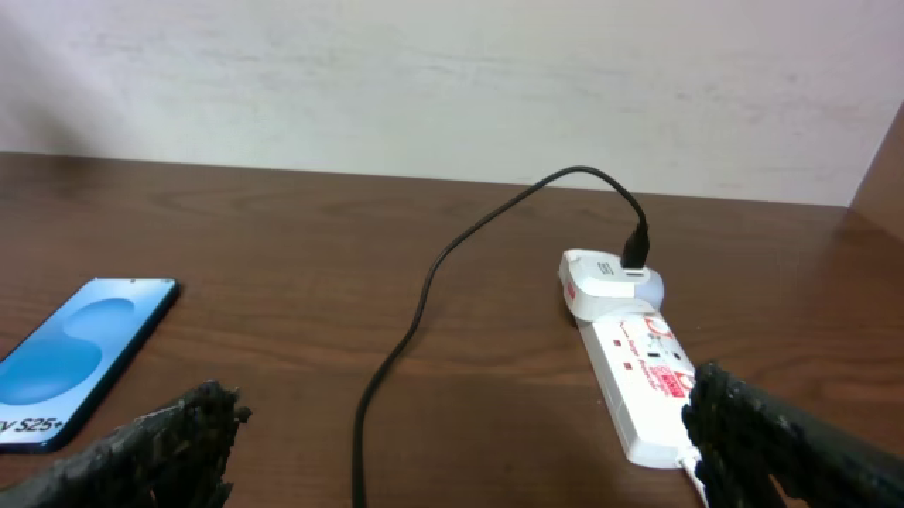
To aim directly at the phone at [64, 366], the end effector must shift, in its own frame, down.
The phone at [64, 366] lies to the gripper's left.
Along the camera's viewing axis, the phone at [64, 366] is 29 centimeters out.
